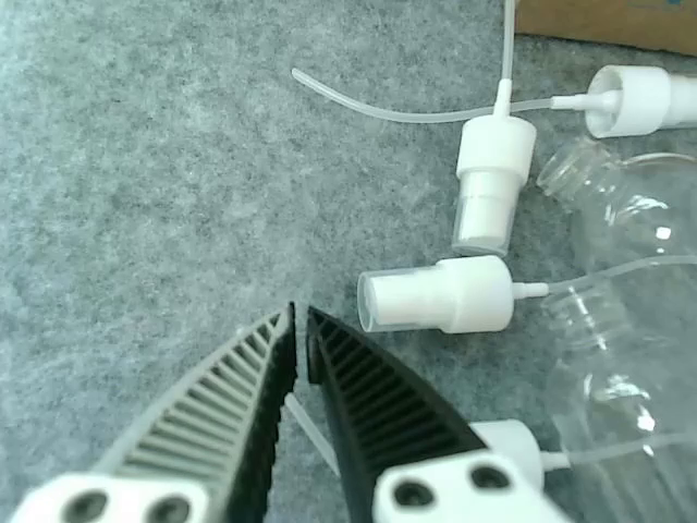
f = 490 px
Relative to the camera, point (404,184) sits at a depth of 16.8 cm.
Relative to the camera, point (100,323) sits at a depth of 15.4 cm.
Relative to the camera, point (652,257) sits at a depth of 16.0 cm.
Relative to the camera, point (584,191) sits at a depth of 16.9 cm.
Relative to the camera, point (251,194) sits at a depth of 16.5 cm.
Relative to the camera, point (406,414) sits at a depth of 9.1 cm.
